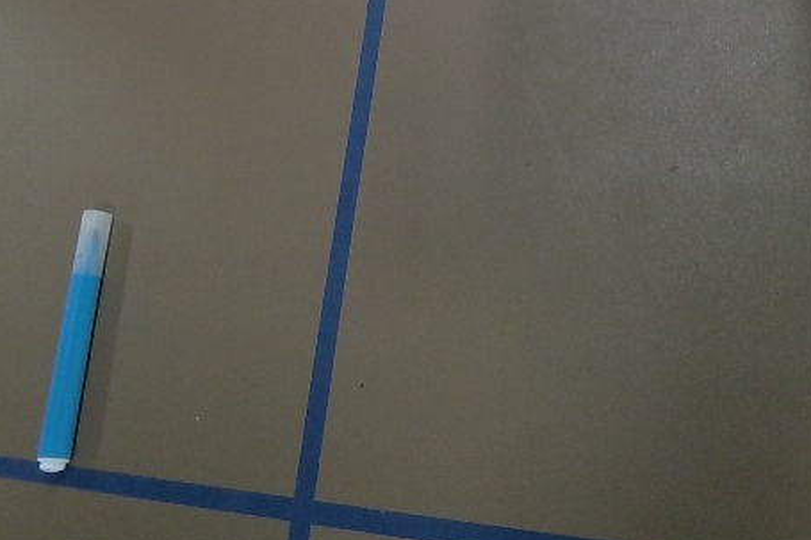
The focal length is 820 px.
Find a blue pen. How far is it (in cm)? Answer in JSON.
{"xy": [59, 432], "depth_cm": 40.7}
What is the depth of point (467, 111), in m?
0.415
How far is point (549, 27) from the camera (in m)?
0.417
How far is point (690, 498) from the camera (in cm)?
33.0
